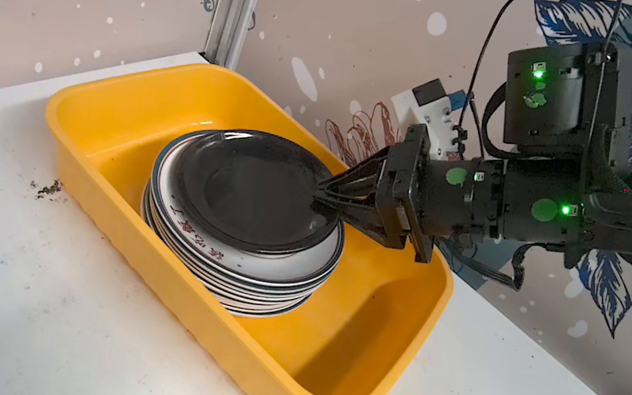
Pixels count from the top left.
Give me the range from the camera to the point at x=578, y=208.
~304 millimeters.
Work out how far the point at x=156, y=362 is from the camera's viewpoint.
~328 millimeters.
what is distance of the point at x=211, y=105 to the camera
~541 millimeters.
Need depth of the point at x=80, y=160 from the camera.
~337 millimeters.
What's the distance from my viewpoint to the point at x=412, y=35?
~593 millimeters.
